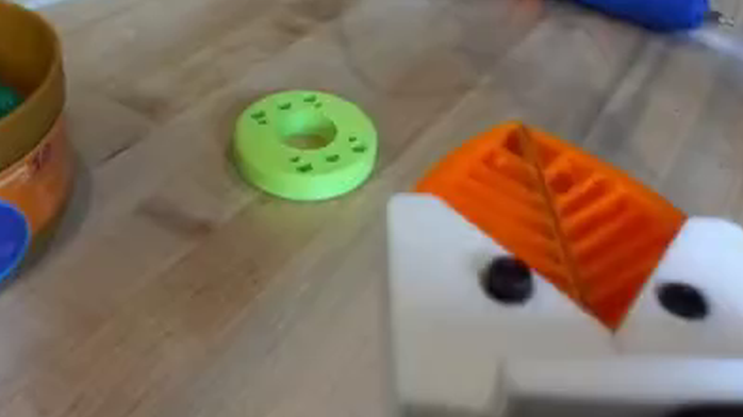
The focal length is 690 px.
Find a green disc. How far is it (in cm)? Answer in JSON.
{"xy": [304, 131], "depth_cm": 43.5}
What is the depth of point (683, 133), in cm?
48.9
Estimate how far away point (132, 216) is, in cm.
38.0
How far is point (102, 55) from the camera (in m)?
0.504
